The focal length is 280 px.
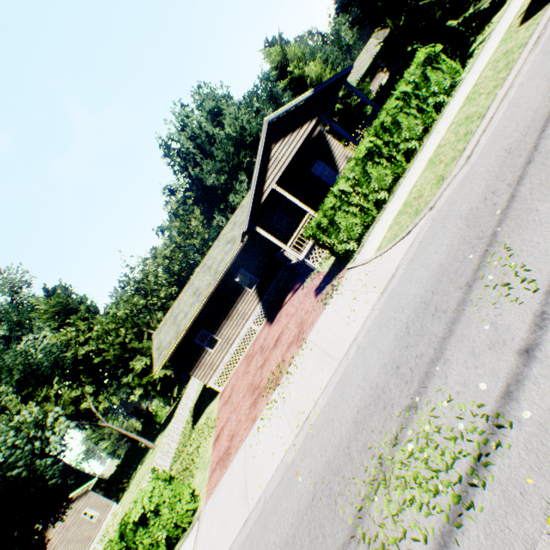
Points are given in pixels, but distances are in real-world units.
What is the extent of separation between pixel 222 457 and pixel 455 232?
11369mm

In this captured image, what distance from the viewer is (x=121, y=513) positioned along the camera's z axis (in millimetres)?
30000

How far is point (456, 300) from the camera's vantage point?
4742 millimetres

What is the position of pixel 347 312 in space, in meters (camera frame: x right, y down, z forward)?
(2.19, 1.13, 8.28)

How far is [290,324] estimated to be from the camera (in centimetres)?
1350

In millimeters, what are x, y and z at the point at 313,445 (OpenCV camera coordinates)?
(835, 3724, 6004)

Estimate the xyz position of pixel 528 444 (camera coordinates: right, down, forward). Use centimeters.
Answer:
(257, 172, 278)

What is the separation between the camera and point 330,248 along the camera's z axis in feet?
36.9

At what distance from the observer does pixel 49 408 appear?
33.9 m

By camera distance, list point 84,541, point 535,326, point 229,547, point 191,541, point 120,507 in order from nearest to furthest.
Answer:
point 535,326 → point 229,547 → point 191,541 → point 84,541 → point 120,507

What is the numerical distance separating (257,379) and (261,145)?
11877 mm

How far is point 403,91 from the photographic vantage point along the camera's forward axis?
11320 mm

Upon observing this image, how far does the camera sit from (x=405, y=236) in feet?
25.7

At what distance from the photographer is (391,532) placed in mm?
3480

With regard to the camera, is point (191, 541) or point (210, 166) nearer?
point (191, 541)

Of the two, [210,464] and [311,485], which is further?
[210,464]

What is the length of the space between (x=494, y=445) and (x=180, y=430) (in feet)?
88.2

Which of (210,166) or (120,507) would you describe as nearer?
(120,507)

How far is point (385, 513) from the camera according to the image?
11.9 ft

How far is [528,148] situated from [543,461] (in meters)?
5.60

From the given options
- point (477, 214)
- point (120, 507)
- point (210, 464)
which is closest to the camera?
point (477, 214)

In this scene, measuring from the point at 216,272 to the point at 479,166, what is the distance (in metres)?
15.6

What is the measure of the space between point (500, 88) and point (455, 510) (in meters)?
10.1
